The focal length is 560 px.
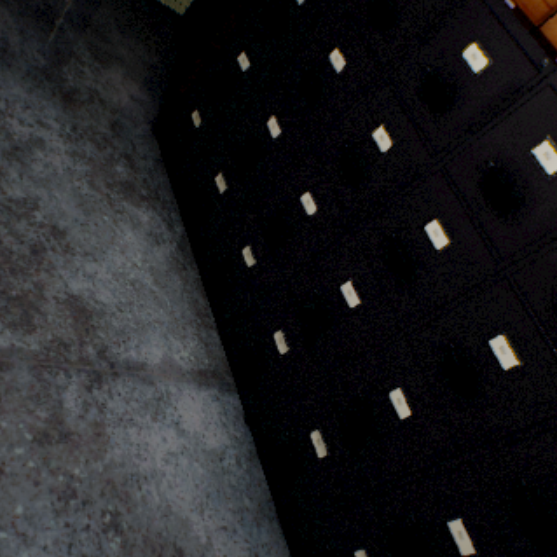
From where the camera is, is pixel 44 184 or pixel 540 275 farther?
pixel 44 184

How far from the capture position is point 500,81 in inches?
70.0

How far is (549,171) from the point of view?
5.36 feet

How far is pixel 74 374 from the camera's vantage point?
1.62 metres

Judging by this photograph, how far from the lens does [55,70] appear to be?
99.8 inches

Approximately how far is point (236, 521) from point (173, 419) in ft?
1.28

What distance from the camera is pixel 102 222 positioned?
2149 mm

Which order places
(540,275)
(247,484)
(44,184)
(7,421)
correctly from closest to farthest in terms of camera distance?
(7,421) → (540,275) → (247,484) → (44,184)

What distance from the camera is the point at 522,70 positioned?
5.72 feet

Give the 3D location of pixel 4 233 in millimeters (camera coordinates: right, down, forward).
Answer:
(-907, -151, 1744)

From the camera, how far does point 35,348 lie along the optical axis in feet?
5.14

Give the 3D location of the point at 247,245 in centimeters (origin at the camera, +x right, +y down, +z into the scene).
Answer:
(-14, -12, 227)

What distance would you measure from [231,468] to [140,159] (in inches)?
59.1

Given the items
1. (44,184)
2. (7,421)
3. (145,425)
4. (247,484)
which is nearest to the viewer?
(7,421)

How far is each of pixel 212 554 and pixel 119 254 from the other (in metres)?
1.15

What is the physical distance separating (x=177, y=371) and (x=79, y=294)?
1.46ft

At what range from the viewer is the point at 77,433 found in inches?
59.0

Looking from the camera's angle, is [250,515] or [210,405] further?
[210,405]

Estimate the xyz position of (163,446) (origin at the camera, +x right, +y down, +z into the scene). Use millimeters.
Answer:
(-373, 542, 1712)

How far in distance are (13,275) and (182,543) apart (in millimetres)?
987

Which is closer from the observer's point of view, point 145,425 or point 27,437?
point 27,437

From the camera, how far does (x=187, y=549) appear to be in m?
1.55

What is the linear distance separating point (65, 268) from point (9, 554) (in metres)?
0.99
